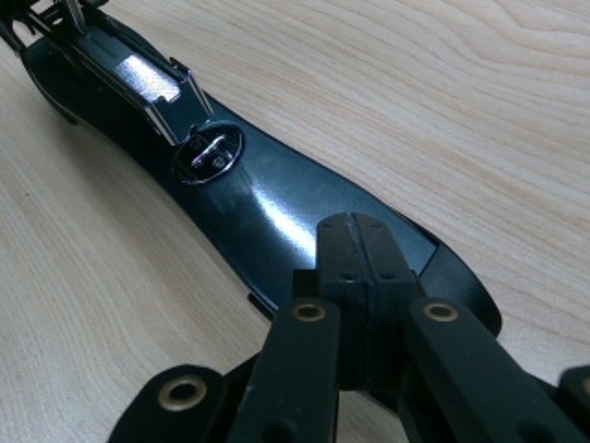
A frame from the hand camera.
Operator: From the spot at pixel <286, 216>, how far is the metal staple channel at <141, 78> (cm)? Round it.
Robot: Around 7 centimeters.
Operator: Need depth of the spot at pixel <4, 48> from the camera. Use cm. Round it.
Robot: Around 24 centimeters.
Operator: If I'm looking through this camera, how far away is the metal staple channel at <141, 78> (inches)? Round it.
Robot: Around 5 inches.
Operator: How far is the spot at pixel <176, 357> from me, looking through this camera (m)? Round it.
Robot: Around 0.13 meters.
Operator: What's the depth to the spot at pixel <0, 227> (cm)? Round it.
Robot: Around 17 centimeters.
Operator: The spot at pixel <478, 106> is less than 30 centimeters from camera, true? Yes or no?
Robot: Yes.
